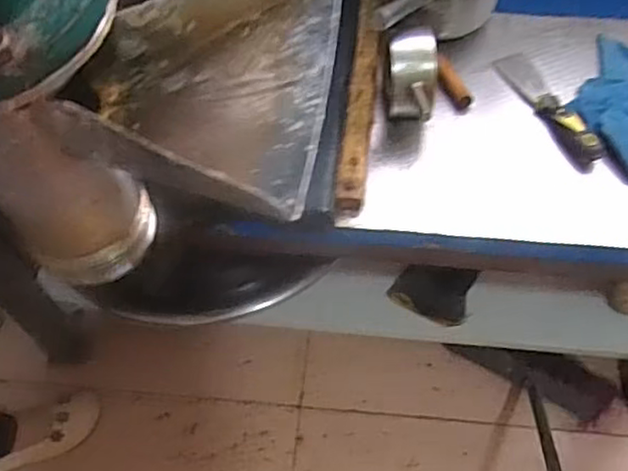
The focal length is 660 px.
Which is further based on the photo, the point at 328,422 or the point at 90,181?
the point at 328,422

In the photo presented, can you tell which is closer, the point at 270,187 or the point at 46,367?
the point at 270,187

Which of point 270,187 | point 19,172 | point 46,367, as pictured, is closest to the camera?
point 270,187

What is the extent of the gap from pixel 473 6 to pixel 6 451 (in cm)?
98.1

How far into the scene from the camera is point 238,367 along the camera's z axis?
3.968 feet

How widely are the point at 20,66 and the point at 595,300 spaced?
106.7 centimetres

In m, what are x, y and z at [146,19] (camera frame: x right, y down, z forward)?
(-0.089, -0.115, 0.350)

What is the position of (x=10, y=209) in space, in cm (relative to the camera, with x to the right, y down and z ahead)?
(-17.8, -1.6, 39.3)

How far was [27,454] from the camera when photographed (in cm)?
110.5

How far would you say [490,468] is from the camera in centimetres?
109.2

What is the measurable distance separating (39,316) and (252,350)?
0.373 metres

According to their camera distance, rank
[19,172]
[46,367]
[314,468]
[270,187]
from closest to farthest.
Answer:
[270,187] < [19,172] < [314,468] < [46,367]

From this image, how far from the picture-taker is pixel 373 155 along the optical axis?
2.685 ft

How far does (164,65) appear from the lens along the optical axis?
0.380m

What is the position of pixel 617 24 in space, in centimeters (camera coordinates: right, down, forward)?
(40.9, -28.4, 85.8)

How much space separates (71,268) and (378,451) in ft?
2.581

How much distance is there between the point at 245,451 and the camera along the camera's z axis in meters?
1.124

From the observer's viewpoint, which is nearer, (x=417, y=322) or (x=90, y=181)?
(x=90, y=181)

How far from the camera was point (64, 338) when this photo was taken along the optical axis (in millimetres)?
1193

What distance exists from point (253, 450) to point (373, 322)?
0.971 ft

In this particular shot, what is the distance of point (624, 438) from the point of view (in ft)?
3.627

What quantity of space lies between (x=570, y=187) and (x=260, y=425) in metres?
0.671

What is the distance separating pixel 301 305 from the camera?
1132mm
